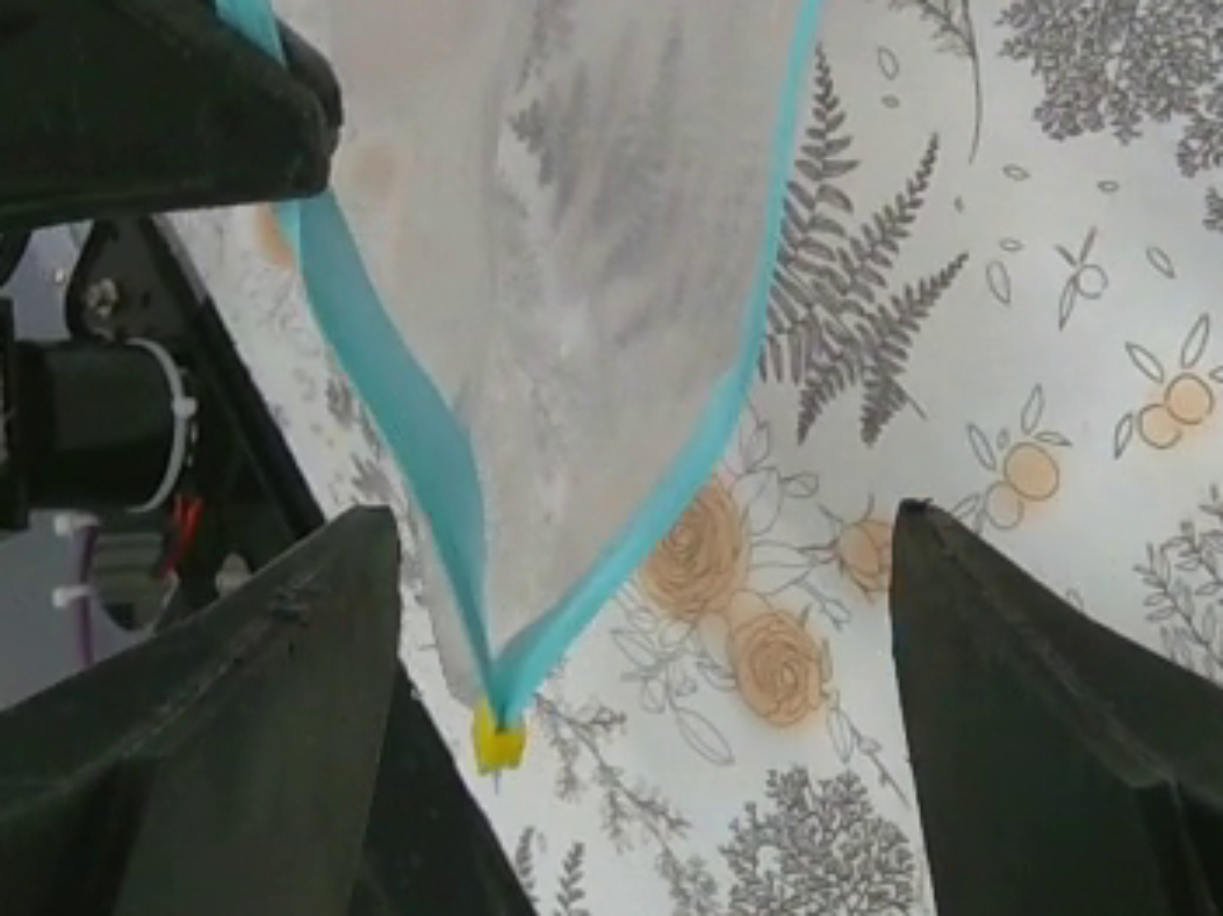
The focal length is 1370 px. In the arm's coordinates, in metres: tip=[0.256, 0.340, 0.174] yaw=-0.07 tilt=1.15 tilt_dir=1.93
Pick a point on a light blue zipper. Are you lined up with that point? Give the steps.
Light blue zipper: pixel (311, 224)
Where the gripper would land, going straight down: (1200, 529)
Gap right in the image ≈ -0.046 m
Gap up in the image ≈ 0.039 m
Image right, in the arm's axes = (cos(yaw), sin(yaw)) = (cos(-0.07), sin(-0.07)) = (0.998, -0.070)
Image up, in the arm's axes = (-sin(yaw), cos(yaw)) = (0.070, 0.998)
Move = gap right · image right + gap up · image up = -0.046 · (0.998, -0.070) + 0.039 · (0.070, 0.998) = (-0.043, 0.042) m
New position = tip + move = (0.256, 0.340) + (-0.043, 0.042) = (0.213, 0.382) m
Length of the move = √((-0.043)² + 0.042²) = 0.060 m
Lined up (within 0.02 m)? 0.060 ≥ 0.02, so no
